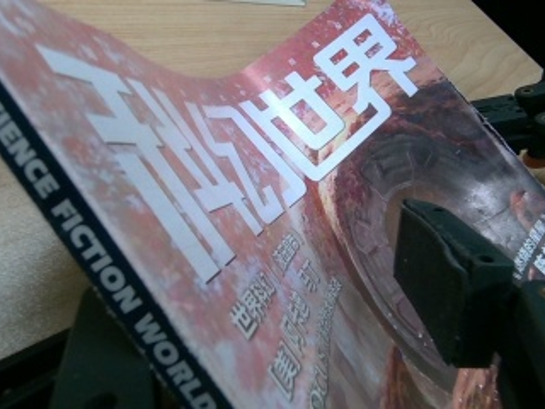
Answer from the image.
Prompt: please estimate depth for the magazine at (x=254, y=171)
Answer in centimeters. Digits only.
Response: 11.4

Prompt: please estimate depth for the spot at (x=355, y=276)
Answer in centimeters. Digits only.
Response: 12.2

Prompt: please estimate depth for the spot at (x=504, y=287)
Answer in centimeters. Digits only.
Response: 6.4

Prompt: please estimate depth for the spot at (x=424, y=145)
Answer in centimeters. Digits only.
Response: 15.1

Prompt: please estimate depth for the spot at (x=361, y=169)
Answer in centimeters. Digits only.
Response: 14.3

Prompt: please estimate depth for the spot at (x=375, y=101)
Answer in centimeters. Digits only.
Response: 15.3

